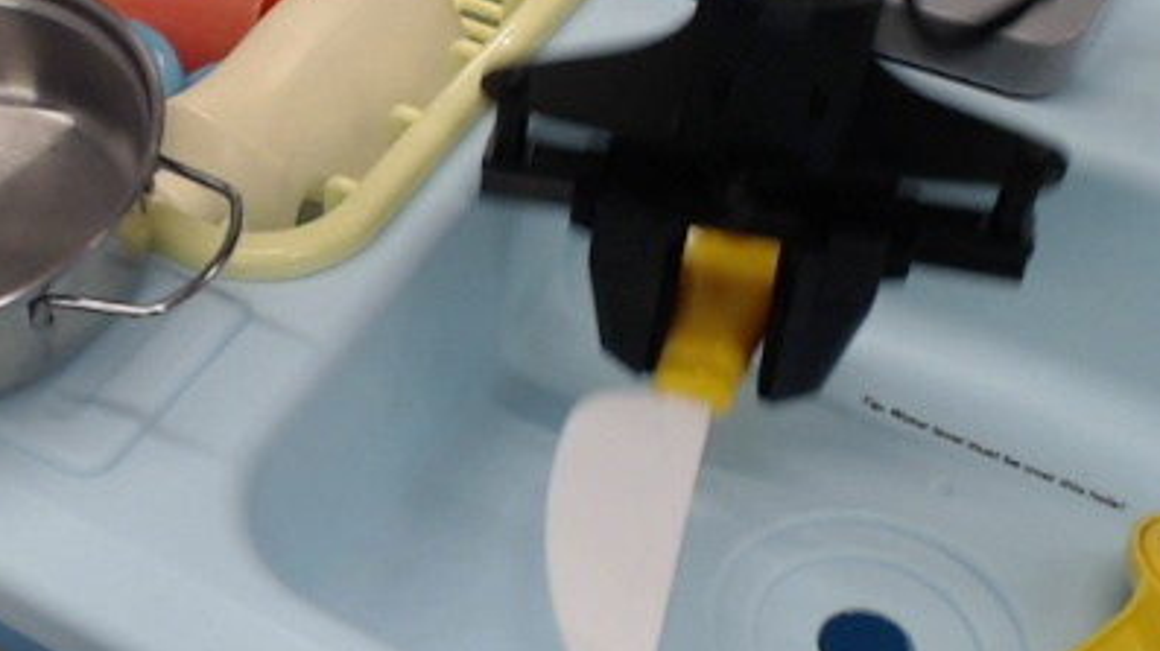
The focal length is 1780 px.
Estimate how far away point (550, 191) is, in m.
0.346
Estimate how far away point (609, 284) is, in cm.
34.7
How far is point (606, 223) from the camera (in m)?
0.335
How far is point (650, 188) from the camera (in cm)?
33.3
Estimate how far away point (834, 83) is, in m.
0.300
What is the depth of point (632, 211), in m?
0.331
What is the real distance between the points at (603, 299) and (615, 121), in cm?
4.2
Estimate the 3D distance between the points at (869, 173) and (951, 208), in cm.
2.8
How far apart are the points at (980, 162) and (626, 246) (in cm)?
6.5
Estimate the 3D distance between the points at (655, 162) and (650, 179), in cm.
0.3
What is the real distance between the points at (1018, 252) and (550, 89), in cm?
9.0
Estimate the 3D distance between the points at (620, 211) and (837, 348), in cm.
5.2
